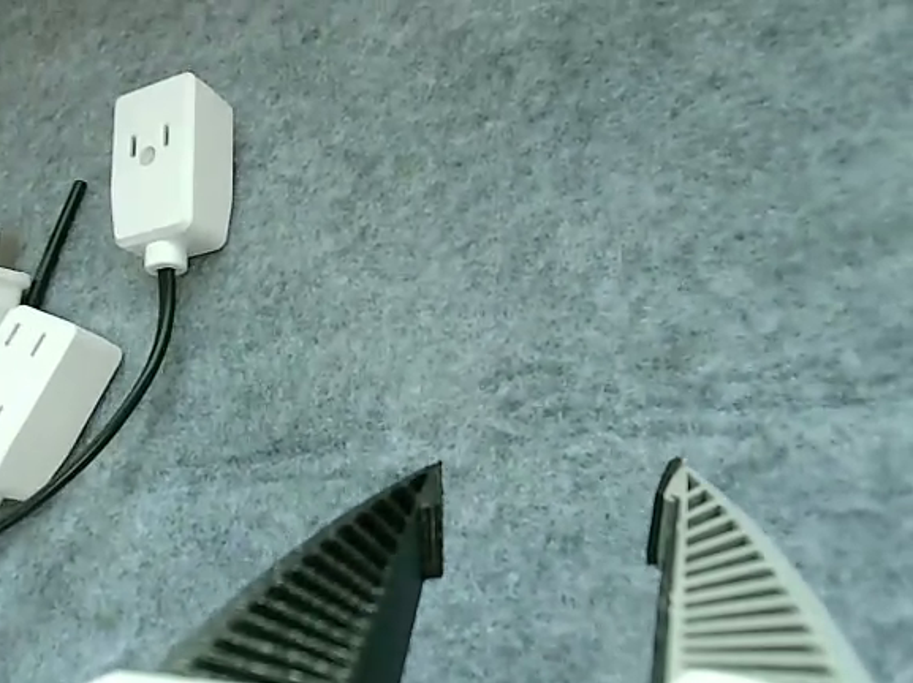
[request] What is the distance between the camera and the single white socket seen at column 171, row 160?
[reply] roughly 7.8in
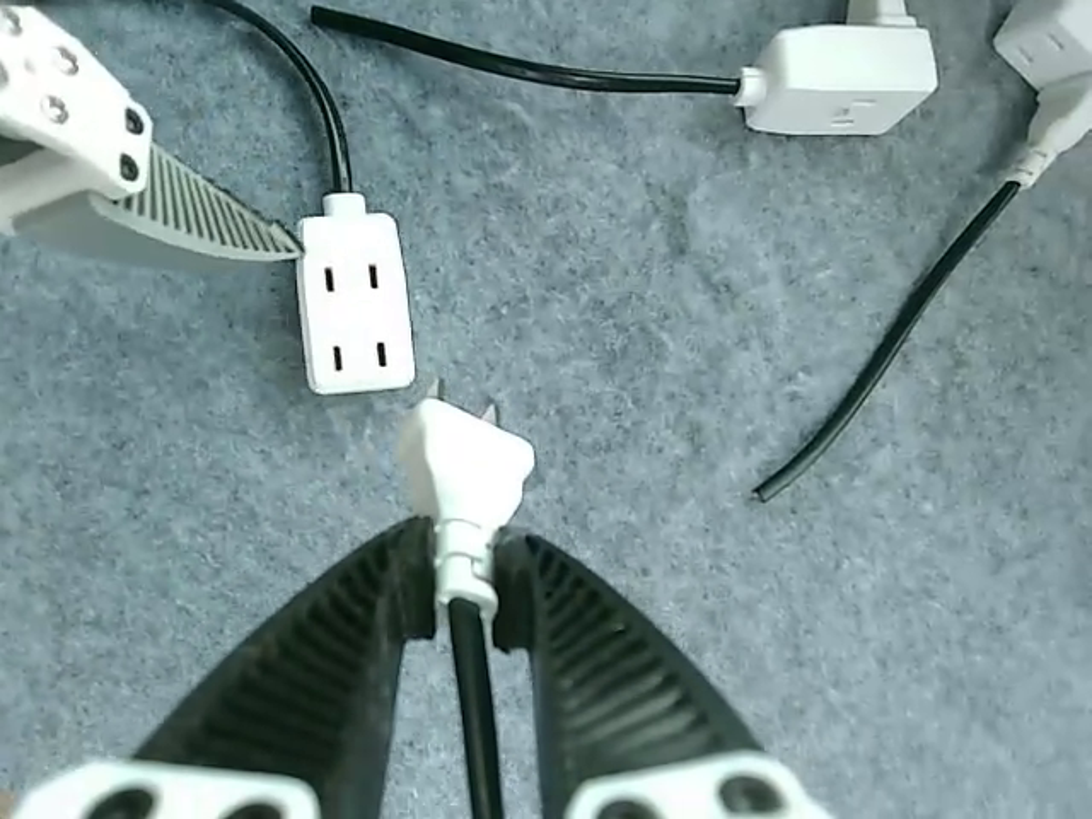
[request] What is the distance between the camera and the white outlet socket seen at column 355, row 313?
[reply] roughly 8.8in
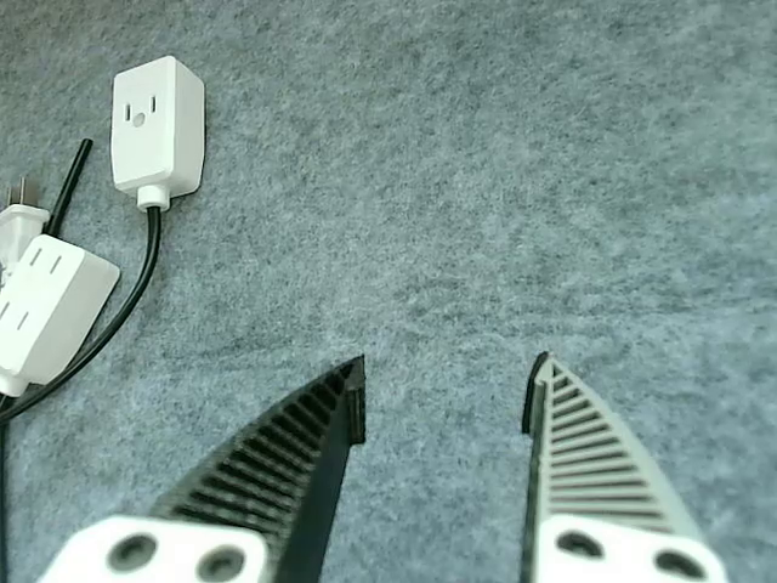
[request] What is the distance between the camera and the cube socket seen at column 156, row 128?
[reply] roughly 7.8in
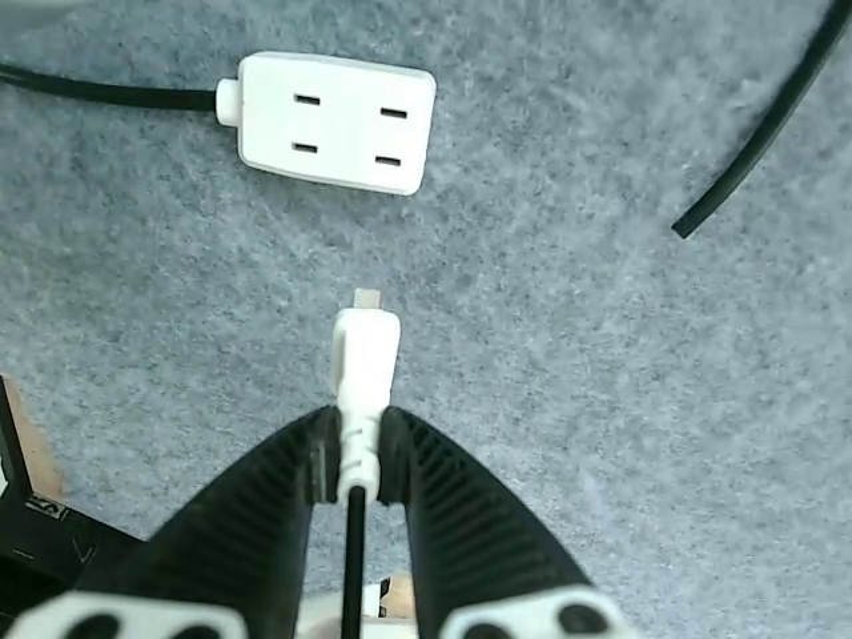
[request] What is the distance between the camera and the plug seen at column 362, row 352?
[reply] roughly 5.3in
